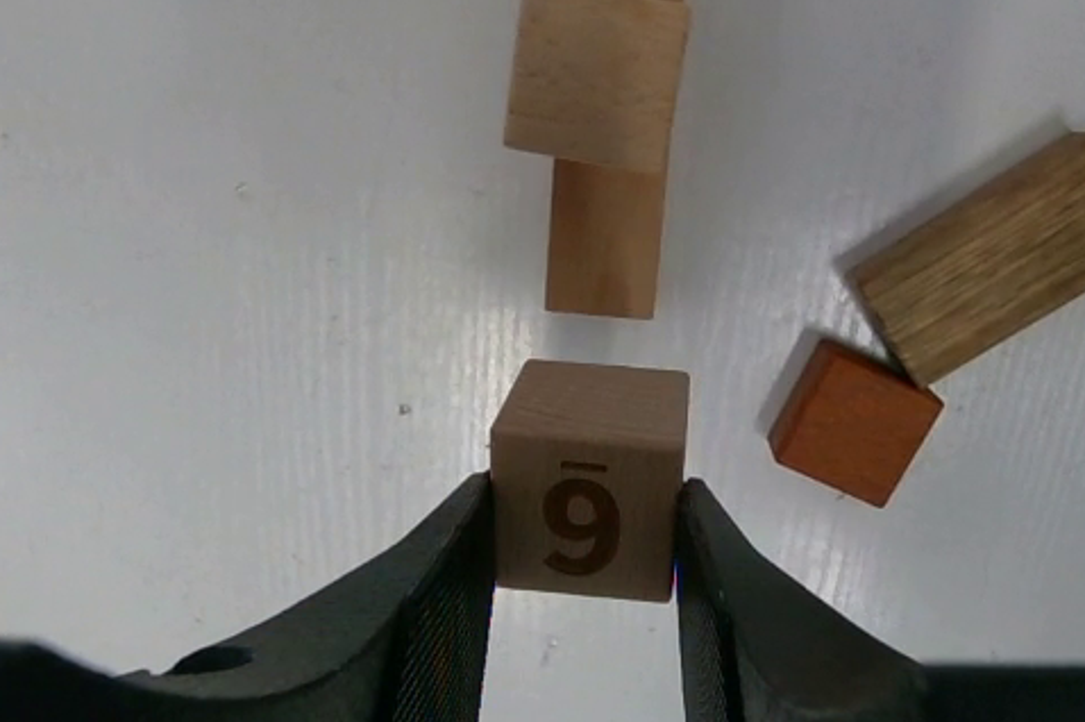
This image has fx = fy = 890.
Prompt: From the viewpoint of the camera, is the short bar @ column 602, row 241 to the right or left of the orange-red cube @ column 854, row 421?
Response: left

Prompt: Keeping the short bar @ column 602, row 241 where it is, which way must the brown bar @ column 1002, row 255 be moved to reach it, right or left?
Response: left

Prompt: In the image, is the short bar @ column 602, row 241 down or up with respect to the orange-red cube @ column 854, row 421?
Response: up

